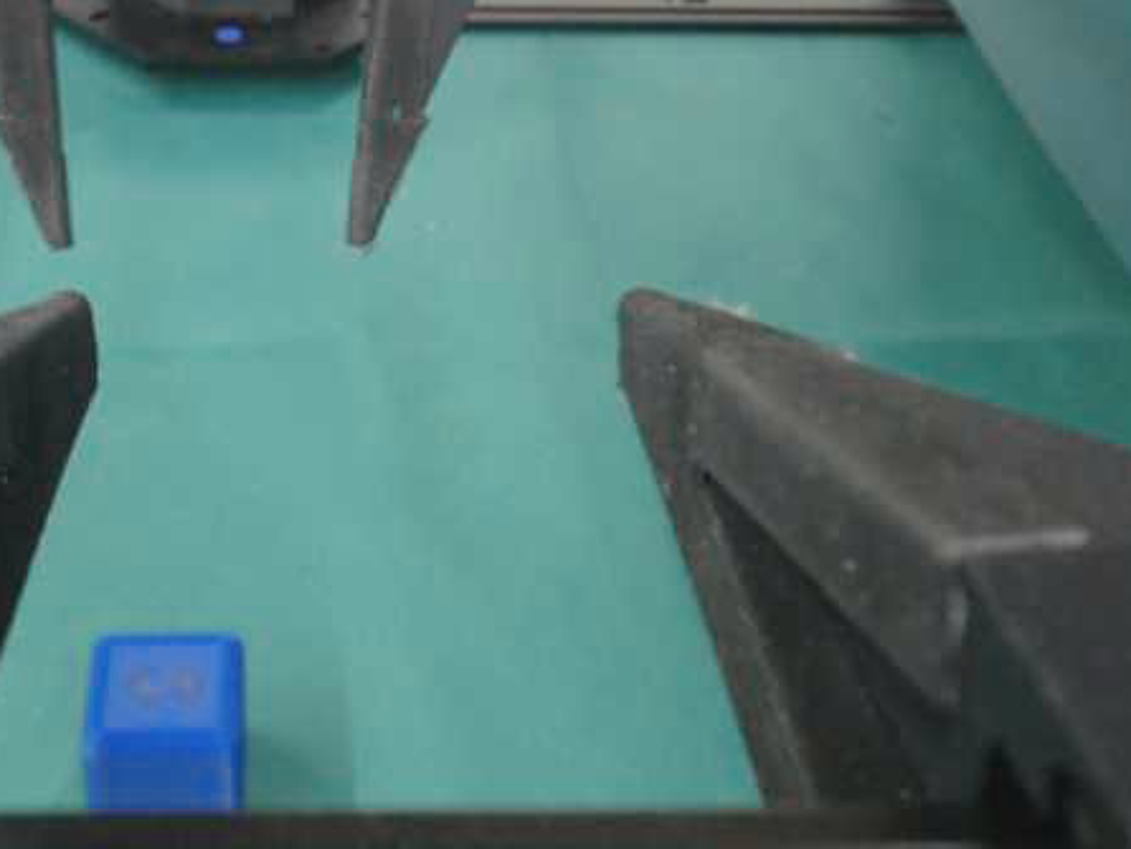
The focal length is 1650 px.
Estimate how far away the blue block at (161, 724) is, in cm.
40.5
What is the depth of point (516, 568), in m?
0.513
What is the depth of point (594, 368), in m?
0.593
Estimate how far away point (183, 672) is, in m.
0.412
